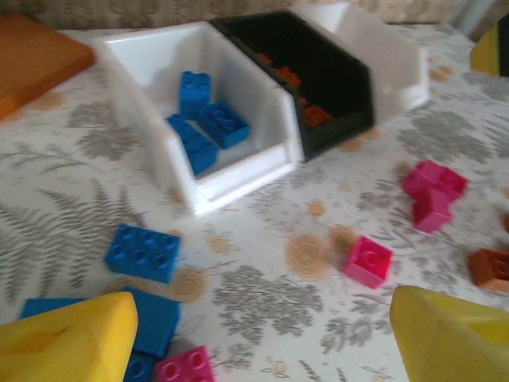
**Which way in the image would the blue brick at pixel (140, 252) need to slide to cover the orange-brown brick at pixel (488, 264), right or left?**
right

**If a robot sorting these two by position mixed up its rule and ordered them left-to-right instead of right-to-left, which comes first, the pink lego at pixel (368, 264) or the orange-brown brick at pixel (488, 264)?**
the pink lego

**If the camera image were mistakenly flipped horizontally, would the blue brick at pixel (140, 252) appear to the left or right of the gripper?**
right

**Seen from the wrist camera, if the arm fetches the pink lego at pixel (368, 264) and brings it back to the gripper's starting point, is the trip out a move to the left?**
no

